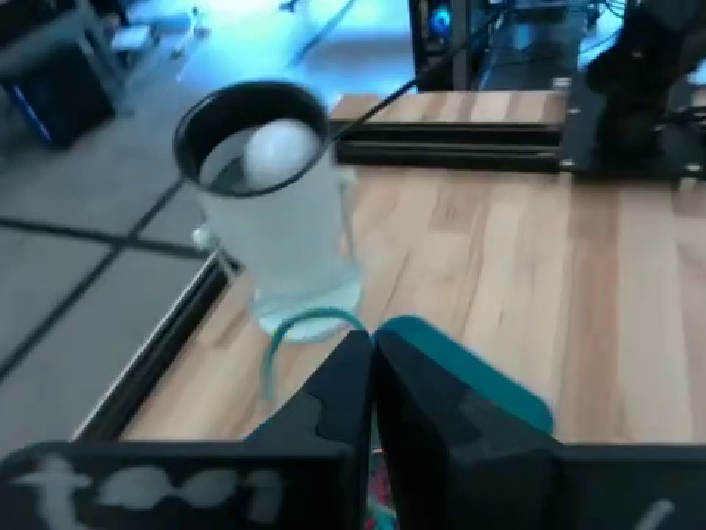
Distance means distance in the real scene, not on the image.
Straight-line distance, the spot at <343, 205> to the spot at <693, 342>: 28 cm.
Looking at the spot at <343, 205> and the spot at <674, 143>, the camera sits closer to the spot at <343, 205>.
The range from the camera to the spot at <693, 342> is 36 cm.
The spot at <165, 208> is farther from the camera than the spot at <314, 121> by 192 cm.
Relative to the camera, the spot at <128, 237> sits at a depth of 213 cm.
